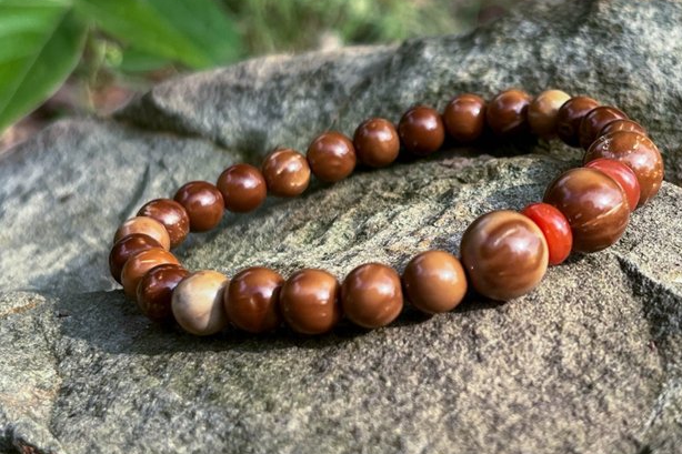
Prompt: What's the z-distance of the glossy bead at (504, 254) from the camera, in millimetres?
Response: ~185 mm

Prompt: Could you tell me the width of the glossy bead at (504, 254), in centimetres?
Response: ~1.1 cm

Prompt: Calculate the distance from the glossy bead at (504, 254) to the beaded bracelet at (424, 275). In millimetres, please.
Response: ~11 mm

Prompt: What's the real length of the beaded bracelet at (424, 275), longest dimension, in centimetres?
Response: ~7.5 cm

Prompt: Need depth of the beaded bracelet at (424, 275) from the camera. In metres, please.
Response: ~0.187 m

